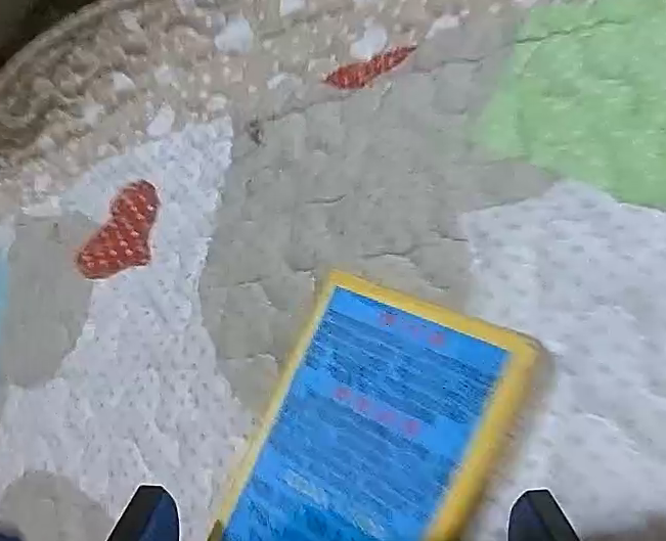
Tell me: the spot at pixel x=63, y=15 or the spot at pixel x=652, y=496, which is nearer the camera? -> Of the spot at pixel x=63, y=15 and the spot at pixel x=652, y=496, nearest the camera position is the spot at pixel x=652, y=496.
Tell me the distance from the camera to the spot at pixel x=536, y=507. -> Measured from the camera, the spot at pixel x=536, y=507 is 0.100 metres away.
what is distance of the spot at pixel x=242, y=287 to the camera -> Seen from the camera, the spot at pixel x=242, y=287 lies at a depth of 0.188 metres.
The spot at pixel x=328, y=254 is how far from the camera? -> The spot at pixel x=328, y=254 sits 0.175 metres from the camera.
How far away does the spot at pixel x=575, y=336 sit from the point where this was shot? -> The range from the camera to the spot at pixel x=575, y=336 is 0.128 metres.
How far apart, point to point, are the spot at pixel x=328, y=254 and the spot at pixel x=536, y=507? -> The vector from the spot at pixel x=328, y=254 to the spot at pixel x=536, y=507 has a length of 0.096 metres.
Does the gap between the lens and the spot at pixel x=452, y=524 exceed 0.2 metres? (yes/no) -> no
